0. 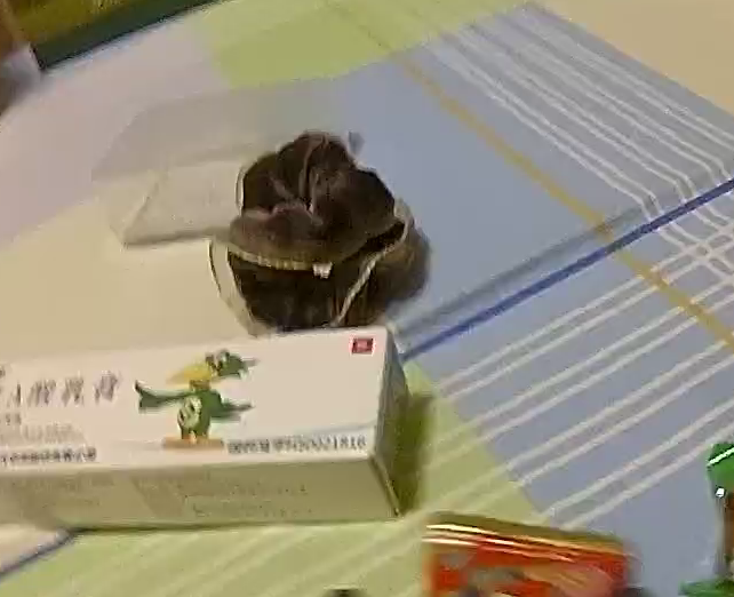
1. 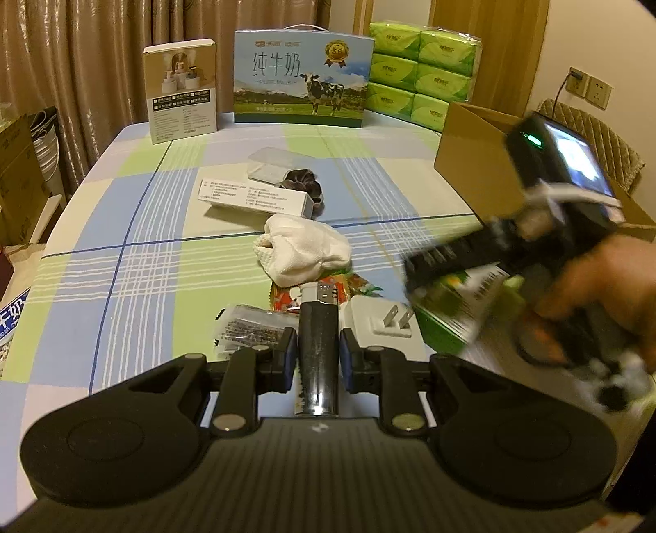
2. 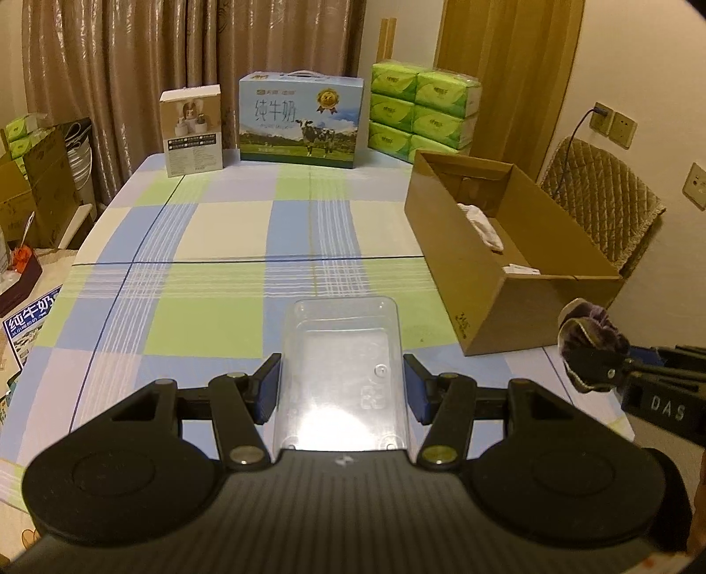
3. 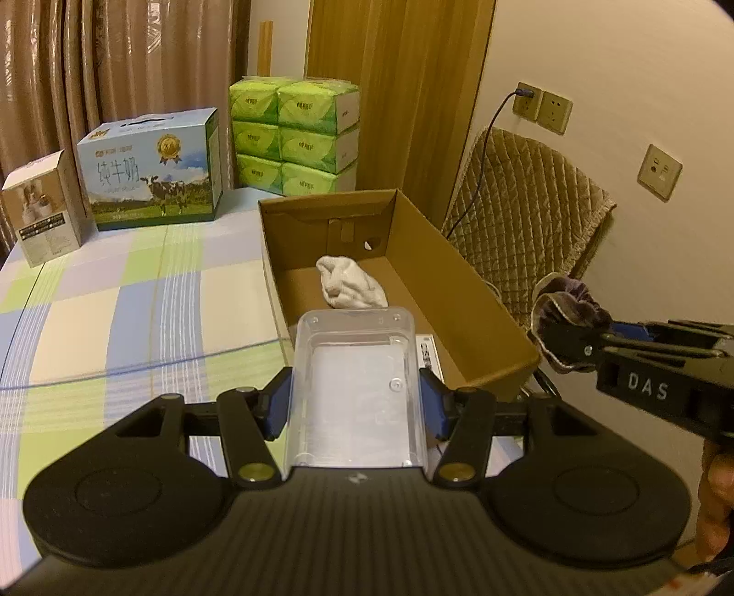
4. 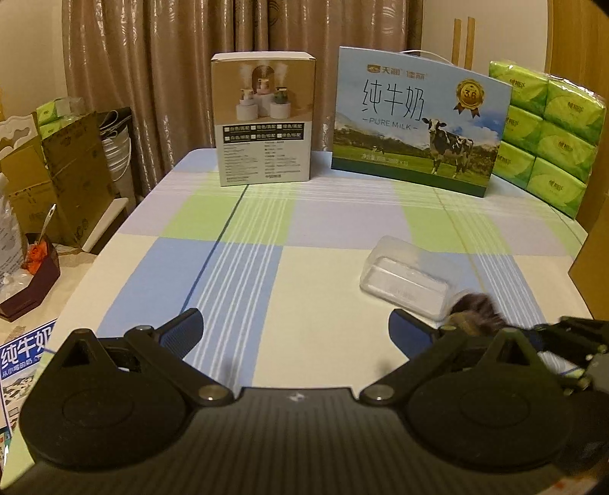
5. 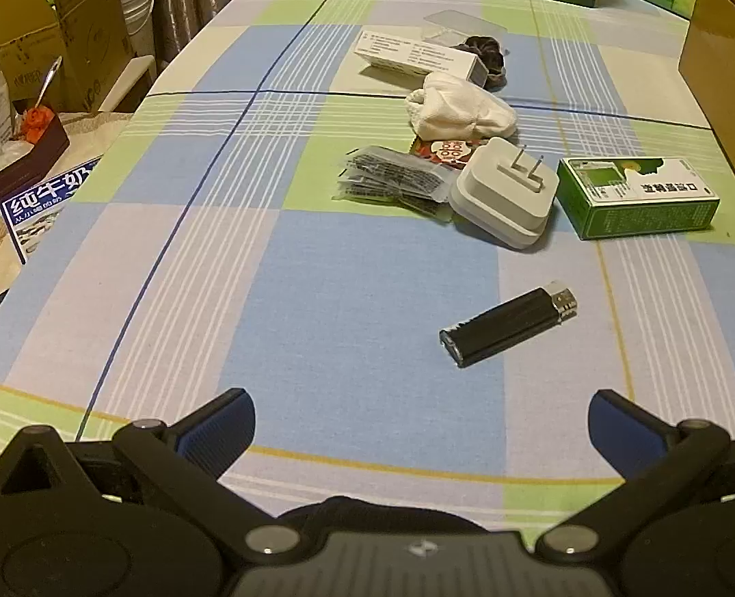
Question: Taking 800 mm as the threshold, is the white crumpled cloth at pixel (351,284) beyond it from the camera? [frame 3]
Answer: Nope

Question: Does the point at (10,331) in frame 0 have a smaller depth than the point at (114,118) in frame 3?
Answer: Yep

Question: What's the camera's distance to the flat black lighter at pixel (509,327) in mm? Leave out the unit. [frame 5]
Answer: 265

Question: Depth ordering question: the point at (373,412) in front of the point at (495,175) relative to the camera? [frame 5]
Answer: Yep

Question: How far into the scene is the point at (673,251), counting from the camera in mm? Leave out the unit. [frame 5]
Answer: 308

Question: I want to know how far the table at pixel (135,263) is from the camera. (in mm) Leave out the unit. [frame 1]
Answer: 276

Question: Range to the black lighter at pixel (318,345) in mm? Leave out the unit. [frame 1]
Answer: 148

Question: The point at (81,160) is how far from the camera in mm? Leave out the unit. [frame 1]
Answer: 1105

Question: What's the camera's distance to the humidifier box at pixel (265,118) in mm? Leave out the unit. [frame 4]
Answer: 343

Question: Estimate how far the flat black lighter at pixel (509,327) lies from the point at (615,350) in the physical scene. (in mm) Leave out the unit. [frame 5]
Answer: 64

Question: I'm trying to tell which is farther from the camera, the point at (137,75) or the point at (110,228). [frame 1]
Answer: point at (137,75)

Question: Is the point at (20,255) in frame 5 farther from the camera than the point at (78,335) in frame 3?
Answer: Yep

